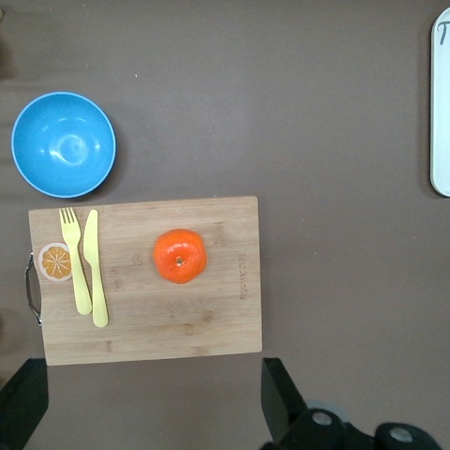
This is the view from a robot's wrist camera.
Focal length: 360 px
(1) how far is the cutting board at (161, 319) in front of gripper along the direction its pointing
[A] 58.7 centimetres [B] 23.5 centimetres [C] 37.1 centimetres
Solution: C
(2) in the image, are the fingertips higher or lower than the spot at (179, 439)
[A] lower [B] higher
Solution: B
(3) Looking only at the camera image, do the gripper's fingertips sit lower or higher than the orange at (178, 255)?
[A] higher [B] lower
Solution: B
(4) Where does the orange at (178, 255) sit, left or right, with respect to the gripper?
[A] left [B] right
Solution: B
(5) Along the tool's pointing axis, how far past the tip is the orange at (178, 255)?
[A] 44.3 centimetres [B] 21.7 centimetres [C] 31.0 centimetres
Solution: C
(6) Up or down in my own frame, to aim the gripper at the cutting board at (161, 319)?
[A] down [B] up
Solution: A
